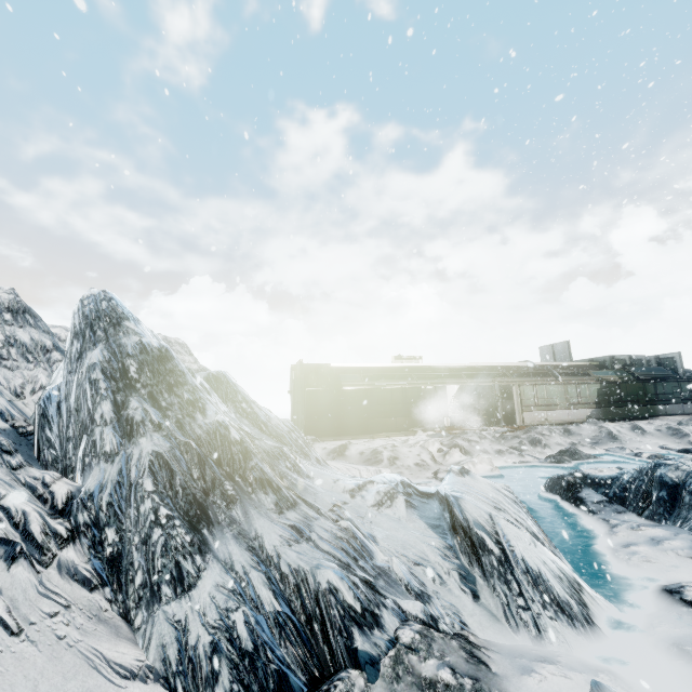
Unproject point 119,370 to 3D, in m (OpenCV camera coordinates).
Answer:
(-3.85, 0.41, 5.88)

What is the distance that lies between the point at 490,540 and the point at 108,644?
14.9 feet

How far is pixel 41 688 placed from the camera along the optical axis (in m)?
2.61

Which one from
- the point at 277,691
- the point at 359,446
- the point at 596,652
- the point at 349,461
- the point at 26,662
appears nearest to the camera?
the point at 26,662

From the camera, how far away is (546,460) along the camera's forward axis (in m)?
15.2

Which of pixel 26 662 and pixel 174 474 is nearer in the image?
pixel 26 662

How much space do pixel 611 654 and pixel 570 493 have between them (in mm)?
6128

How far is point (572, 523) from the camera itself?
27.3ft

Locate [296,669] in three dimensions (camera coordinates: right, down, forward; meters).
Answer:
(-0.48, 3.13, 3.34)

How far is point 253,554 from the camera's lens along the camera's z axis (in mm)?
4141

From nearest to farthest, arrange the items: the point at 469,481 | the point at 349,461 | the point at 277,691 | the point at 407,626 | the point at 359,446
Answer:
1. the point at 277,691
2. the point at 407,626
3. the point at 469,481
4. the point at 349,461
5. the point at 359,446

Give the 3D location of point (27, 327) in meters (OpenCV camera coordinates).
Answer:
(-6.89, -0.41, 7.49)

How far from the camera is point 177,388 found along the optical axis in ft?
19.3

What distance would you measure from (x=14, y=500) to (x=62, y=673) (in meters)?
1.89

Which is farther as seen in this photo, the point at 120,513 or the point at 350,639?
the point at 120,513

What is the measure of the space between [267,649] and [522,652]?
9.39ft

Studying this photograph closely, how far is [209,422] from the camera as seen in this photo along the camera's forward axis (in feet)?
18.2

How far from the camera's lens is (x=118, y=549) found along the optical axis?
3994 millimetres

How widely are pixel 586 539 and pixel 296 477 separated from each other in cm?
640

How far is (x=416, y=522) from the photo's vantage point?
590 centimetres

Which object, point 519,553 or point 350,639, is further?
point 519,553

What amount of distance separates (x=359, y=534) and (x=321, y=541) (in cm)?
66

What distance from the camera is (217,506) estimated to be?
4559mm
